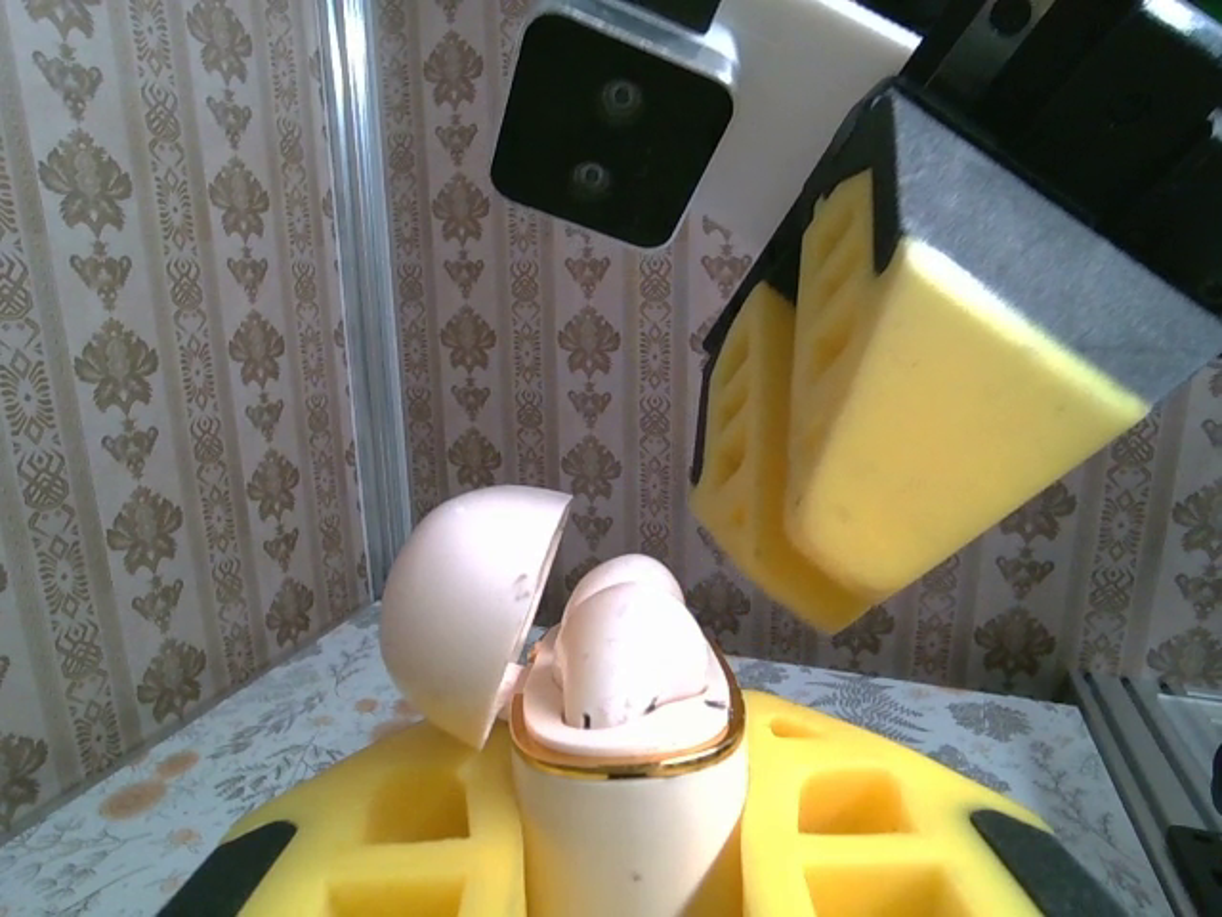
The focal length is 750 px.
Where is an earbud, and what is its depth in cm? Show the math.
Location: (631, 640)
Endpoints: (560, 676), (696, 622)
Apparent size = √((696 - 560)² + (676 - 622)²) = 146 px
True size ≈ 1.4 cm
Depth = focal length · true size / apparent size = 750 · 1.4 / 146 = 7.2 cm
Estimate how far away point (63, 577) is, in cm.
54.9
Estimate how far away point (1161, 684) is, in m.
0.650
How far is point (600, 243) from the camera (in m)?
0.737
